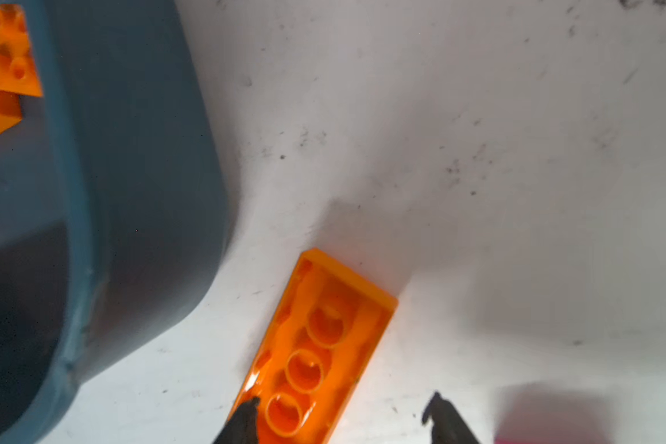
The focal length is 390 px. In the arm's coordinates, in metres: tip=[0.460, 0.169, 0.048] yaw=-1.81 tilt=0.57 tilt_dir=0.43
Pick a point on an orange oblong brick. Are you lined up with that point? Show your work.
Orange oblong brick: at (333, 313)
Where the gripper would land: (379, 362)
Gap right in the image ≈ -0.010 m
Gap up in the image ≈ 0.018 m
Image right, in the arm's axes = (cos(yaw), sin(yaw)) = (cos(-1.81), sin(-1.81)) = (-0.237, -0.972)
Image up, in the arm's axes = (-sin(yaw), cos(yaw)) = (0.972, -0.237)
Move = gap right * image right + gap up * image up = -0.010 * (-0.237, -0.972) + 0.018 * (0.972, -0.237) = (0.020, 0.005) m
Target = tip + move = (0.460, 0.169) + (0.020, 0.005) = (0.480, 0.174) m
Length of the move = sqrt(0.020^2 + 0.005^2) = 0.021 m
Lined up (within 0.02 m)? 0.021 >= 0.02, so no
